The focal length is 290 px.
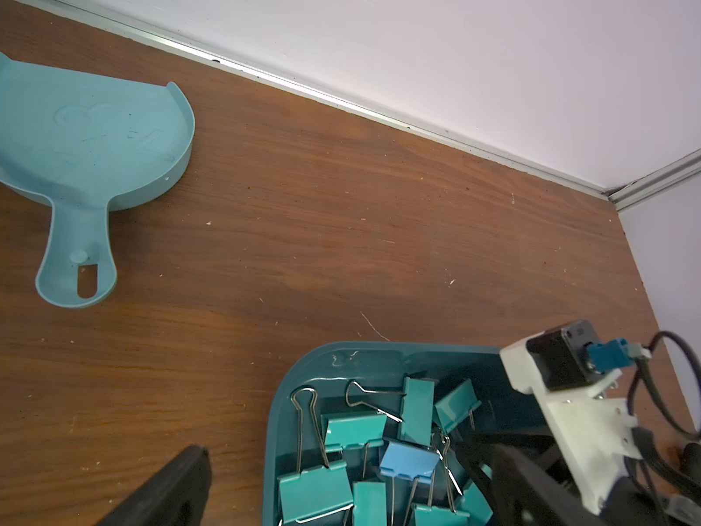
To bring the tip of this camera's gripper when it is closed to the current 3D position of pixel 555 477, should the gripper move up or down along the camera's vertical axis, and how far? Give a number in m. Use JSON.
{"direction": "down", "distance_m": 0.069}

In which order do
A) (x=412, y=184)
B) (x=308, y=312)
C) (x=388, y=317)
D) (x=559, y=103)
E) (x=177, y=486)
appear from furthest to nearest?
(x=559, y=103), (x=412, y=184), (x=388, y=317), (x=308, y=312), (x=177, y=486)

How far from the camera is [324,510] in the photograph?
20.1cm

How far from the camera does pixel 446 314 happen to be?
0.33 meters

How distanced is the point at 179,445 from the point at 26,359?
10.7cm

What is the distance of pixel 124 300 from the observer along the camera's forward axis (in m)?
0.21

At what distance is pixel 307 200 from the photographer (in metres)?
0.31

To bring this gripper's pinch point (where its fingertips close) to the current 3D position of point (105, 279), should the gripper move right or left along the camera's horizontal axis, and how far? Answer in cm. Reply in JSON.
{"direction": "left", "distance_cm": 15.4}

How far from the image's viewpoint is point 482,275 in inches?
14.86

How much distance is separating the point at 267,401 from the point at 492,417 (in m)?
0.22

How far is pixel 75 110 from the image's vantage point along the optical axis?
24.0cm

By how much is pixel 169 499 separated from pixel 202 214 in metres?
0.23

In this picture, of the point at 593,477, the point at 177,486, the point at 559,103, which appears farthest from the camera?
the point at 559,103

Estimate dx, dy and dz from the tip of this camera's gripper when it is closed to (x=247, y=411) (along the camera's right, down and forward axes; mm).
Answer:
(-77, 50, 125)

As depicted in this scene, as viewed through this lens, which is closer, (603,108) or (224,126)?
(224,126)

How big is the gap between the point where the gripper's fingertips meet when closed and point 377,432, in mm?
165

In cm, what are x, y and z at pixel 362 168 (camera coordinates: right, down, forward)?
(1.5, -10.5, 36.0)

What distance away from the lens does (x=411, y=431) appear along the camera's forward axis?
0.24 m

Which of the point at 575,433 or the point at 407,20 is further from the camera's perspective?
the point at 407,20

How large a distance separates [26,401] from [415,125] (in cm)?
46.4

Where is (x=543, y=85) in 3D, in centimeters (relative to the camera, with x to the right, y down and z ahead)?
(25.0, -21.4, 39.9)

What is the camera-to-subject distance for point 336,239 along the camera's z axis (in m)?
0.31

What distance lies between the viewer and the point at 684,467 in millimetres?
399

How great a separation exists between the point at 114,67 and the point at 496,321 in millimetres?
462

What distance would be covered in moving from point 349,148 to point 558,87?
289 mm

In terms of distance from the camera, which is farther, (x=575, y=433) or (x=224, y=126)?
(x=224, y=126)

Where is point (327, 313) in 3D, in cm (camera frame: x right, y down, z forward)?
(-2.2, 4.5, 27.1)
